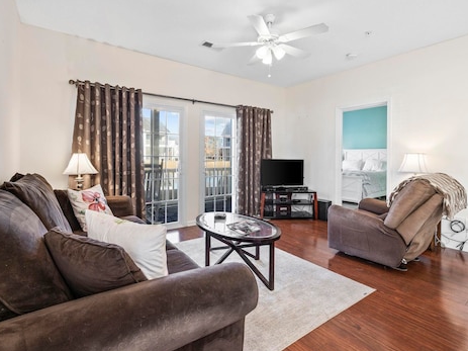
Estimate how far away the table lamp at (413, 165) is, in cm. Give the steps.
Edges: (398, 169), (428, 169)
True span ≈ 39.0 cm
Span in pixels = 428 − 398 = 30 px
Focal length ≈ 250 px
Depth = focal length × true span / span in pixels = 250 × 39.0 / 30 = 325.0 cm
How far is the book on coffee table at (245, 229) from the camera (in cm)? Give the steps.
Edges: (227, 227), (260, 227)
True span ≈ 32.0 cm
Span in pixels = 260 − 227 = 33 px
Depth = focal length × true span / span in pixels = 250 × 32.0 / 33 = 242.4 cm
